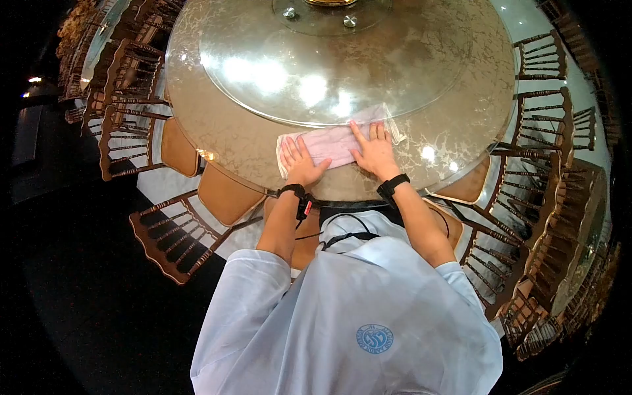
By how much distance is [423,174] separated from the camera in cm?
54.7

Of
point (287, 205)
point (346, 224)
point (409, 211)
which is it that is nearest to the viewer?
point (409, 211)

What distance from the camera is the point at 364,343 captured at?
0.182 meters

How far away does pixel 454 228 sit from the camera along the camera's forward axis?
86.1cm

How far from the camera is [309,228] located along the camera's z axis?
961 millimetres

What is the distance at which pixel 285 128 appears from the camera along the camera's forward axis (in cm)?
56.7

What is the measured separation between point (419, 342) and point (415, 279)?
12.3 centimetres

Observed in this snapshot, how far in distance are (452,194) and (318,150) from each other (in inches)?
29.53

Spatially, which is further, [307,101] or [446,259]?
[307,101]

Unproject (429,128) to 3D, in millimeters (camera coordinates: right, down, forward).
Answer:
(328, -182, 519)

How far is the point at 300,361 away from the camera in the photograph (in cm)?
15.0

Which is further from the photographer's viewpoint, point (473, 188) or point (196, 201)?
point (196, 201)

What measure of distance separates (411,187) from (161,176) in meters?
1.738

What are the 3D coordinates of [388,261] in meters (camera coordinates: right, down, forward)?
(0.125, 0.128, 0.332)

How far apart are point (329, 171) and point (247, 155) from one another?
26.1 centimetres

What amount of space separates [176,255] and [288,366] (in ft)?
2.652

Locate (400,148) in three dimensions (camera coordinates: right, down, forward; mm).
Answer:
(237, -119, 546)

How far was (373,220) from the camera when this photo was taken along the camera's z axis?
507 millimetres

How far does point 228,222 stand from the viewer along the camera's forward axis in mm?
960

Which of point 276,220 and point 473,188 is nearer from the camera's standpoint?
point 276,220

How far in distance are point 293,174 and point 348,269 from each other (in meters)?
0.302

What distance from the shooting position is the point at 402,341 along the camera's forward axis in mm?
179

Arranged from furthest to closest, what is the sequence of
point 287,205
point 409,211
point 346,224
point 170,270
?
point 170,270 > point 346,224 > point 287,205 > point 409,211
